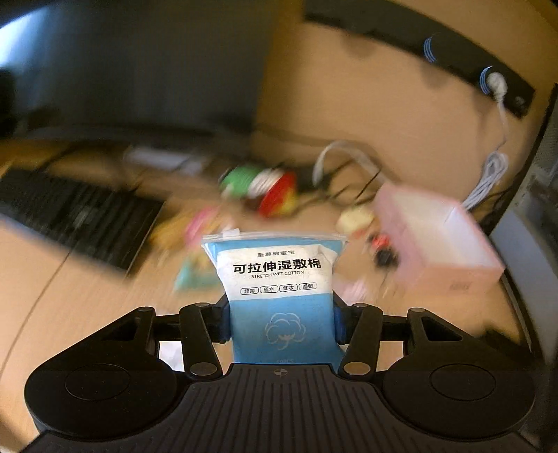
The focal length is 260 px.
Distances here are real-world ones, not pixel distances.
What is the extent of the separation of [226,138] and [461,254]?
1.509ft

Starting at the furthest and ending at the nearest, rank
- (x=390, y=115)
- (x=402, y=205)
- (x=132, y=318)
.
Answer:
(x=402, y=205) → (x=390, y=115) → (x=132, y=318)

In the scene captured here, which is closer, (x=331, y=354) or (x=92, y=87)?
(x=331, y=354)

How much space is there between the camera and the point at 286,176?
35.7 centimetres

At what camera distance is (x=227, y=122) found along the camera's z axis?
0.318m

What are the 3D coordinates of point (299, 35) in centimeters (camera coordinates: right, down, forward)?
(3.1, -32.3, 34.1)

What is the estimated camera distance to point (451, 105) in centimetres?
37.8

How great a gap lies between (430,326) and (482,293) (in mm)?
407

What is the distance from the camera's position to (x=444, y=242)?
0.430 m

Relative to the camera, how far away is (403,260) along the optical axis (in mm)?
340

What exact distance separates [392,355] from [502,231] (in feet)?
1.288

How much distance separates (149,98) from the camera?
299 millimetres

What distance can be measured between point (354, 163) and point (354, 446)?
0.505 m

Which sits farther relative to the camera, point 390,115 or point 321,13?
point 390,115

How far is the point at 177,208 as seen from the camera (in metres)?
0.376

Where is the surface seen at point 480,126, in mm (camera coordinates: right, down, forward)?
(415, -215, 388)

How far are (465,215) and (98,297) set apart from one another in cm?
61.8

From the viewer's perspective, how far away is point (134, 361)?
58mm

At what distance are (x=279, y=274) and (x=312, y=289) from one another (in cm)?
1.6

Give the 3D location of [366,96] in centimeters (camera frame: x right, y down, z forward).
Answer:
(15.3, -23.7, 40.1)

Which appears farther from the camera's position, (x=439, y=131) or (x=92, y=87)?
(x=439, y=131)

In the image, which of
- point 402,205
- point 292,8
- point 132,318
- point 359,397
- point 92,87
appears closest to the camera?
point 359,397

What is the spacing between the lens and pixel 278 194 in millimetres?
352
